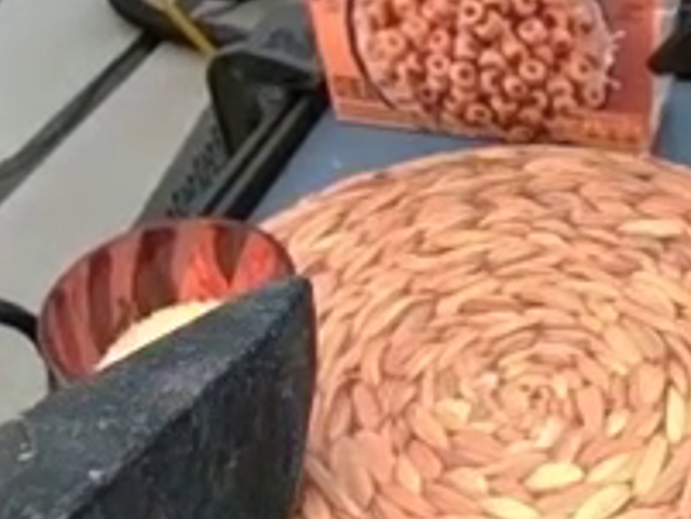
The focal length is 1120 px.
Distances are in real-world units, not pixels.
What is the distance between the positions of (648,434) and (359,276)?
0.571 ft

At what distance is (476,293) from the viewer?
552mm

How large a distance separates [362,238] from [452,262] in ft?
0.17

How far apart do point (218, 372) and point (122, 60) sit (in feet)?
7.76

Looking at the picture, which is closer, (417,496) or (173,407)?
(173,407)

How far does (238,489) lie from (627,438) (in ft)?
1.33

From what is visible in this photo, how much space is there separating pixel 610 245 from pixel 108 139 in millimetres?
1724

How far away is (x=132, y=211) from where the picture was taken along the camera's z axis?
200.6cm

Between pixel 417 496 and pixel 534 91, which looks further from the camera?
pixel 534 91

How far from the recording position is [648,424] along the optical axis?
0.47 metres

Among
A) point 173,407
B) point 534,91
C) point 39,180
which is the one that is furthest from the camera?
point 39,180

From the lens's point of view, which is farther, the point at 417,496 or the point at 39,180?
the point at 39,180

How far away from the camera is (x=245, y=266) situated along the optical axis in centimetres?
44.6

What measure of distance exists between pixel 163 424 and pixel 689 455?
41.7 cm

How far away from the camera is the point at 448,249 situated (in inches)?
22.78

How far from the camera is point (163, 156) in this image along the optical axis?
2.11 meters

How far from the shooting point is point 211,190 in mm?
652

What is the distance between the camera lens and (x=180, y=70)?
2.31 m

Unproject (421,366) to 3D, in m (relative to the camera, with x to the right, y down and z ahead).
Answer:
(0.037, 0.048, 0.524)

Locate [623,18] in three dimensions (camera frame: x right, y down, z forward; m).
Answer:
(0.145, -0.126, 0.562)

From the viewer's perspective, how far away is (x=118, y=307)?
0.45 metres

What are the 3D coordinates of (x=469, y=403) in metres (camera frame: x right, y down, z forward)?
(0.056, 0.064, 0.502)

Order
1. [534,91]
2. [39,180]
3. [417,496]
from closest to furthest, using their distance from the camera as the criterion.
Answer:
[417,496] < [534,91] < [39,180]
